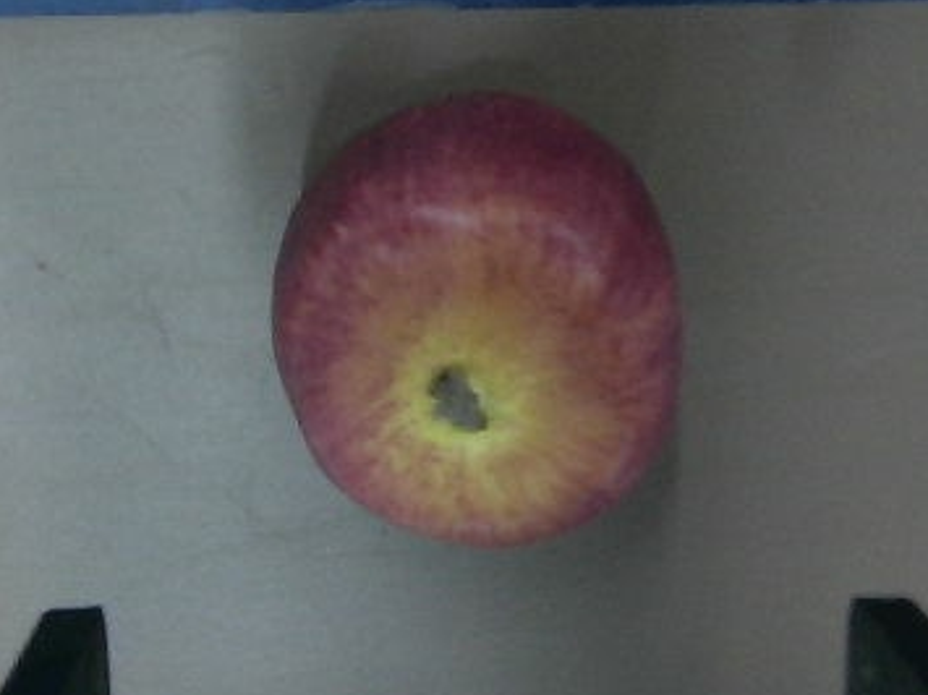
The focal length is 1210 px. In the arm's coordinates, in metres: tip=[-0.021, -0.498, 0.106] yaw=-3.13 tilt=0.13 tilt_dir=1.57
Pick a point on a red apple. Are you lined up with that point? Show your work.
Red apple: pixel (479, 317)
Spot straight below the gripper: (452, 479)
Error right in the image ≈ 0.004 m
Error up in the image ≈ 0.028 m
Image right, in the arm's axes = (cos(yaw), sin(yaw)) = (cos(-3.13), sin(-3.13)) = (-1.000, -0.012)
Image up, in the arm's axes = (-sin(yaw), cos(yaw)) = (0.012, -1.000)
Move = error right · image right + error up · image up = 0.004 · (-1.000, -0.012) + 0.028 · (0.012, -1.000) = (-0.004, -0.028) m
Goal = tip + move = (-0.021, -0.498) + (-0.004, -0.028) = (-0.025, -0.526) m
Length of the move = √((-0.004)² + (-0.028)²) = 0.028 m
Lined up (within 0.02 m)? 0.028 ≥ 0.02, so no
